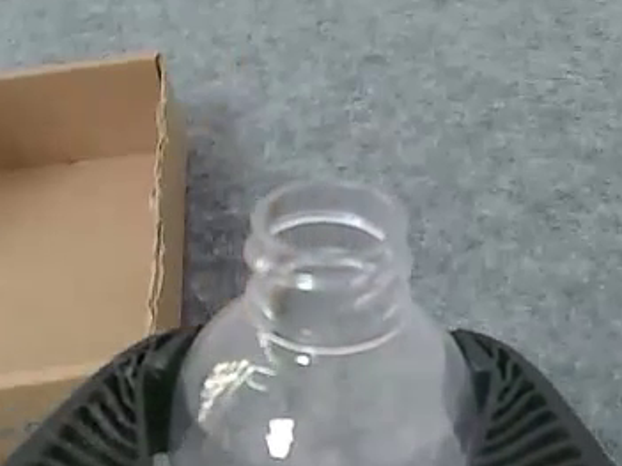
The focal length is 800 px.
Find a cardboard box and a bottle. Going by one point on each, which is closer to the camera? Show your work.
Cardboard box: at (55, 165), depth: about 39.1 cm
Bottle: at (323, 404), depth: about 10.4 cm
Depths: 10.4 < 39.1
Answer: bottle
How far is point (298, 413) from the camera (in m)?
0.104
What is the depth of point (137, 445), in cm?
9.7
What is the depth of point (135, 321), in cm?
32.2
